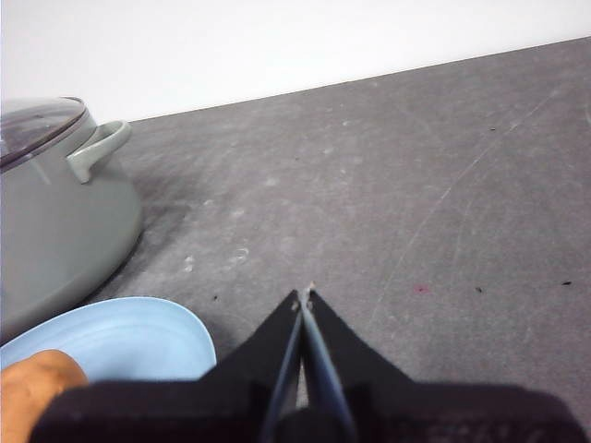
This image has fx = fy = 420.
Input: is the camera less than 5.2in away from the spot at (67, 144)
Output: no
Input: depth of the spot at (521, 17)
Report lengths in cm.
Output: approximately 63.0cm
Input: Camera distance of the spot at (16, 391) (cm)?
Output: approximately 21.3cm
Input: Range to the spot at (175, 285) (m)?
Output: approximately 0.357m
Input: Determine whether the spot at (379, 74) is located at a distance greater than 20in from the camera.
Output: yes
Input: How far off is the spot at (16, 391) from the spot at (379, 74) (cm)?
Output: approximately 66.2cm
